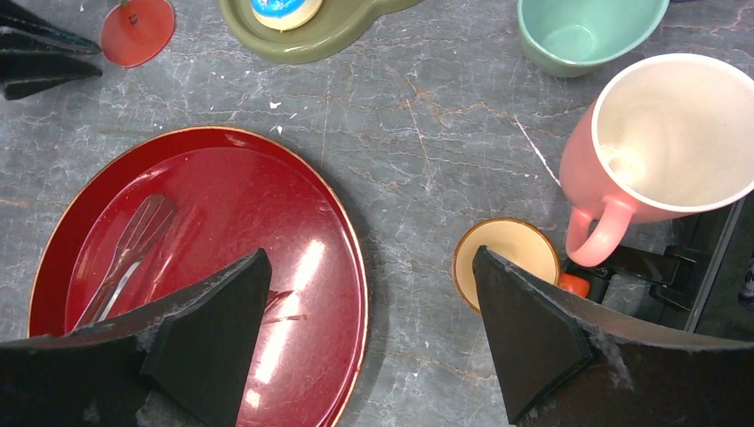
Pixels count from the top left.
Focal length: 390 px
1. Which side of the pink mug do I put my fingers on to slide it farther from the gripper, left or right, in the camera view?
left
2. If the image were rotated 180 degrees, which side would the pink mug be on, right or left?
left
